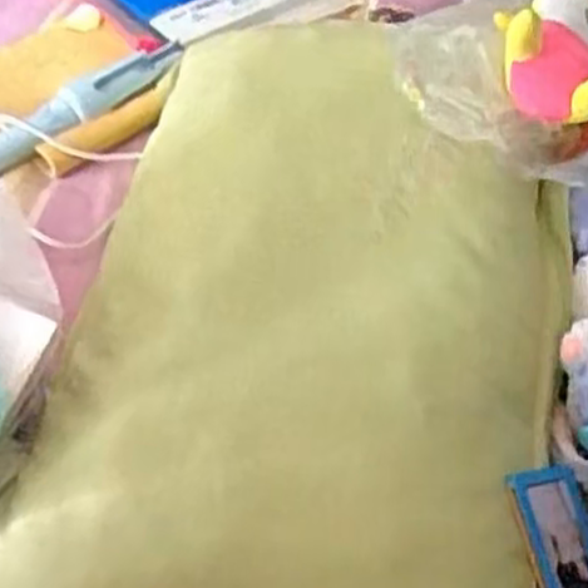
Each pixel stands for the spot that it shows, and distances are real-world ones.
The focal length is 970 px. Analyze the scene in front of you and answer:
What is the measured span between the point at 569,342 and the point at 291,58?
15.78 inches

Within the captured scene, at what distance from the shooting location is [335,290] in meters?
0.718

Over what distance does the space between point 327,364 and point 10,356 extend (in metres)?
0.212

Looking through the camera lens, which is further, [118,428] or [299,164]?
[299,164]

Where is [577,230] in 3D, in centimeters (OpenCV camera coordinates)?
(22.2, -5.1, 74.6)

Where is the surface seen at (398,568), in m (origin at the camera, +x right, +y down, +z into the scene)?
(0.063, 0.167, 0.584)

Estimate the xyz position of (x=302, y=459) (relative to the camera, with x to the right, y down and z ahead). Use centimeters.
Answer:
(0.6, 10.7, 62.9)

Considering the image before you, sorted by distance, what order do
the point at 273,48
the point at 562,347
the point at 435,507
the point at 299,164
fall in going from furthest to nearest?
the point at 273,48, the point at 299,164, the point at 562,347, the point at 435,507

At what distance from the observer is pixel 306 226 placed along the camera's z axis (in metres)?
0.769

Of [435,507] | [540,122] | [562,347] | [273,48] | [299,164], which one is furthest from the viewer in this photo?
[273,48]

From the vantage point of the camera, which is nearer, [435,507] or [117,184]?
[435,507]

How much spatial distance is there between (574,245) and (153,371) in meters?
0.331

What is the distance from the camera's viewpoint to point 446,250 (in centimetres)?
70.3

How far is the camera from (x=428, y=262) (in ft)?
2.289

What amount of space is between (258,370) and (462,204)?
0.191m

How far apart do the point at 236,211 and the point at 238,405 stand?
207mm

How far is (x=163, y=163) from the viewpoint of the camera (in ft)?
2.961

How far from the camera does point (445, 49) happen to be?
812 millimetres

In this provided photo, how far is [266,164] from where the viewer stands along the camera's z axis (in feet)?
2.802

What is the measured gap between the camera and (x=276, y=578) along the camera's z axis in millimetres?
583

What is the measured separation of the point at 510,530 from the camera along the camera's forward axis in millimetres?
601

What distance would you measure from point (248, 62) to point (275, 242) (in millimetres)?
249

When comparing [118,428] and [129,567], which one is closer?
[129,567]
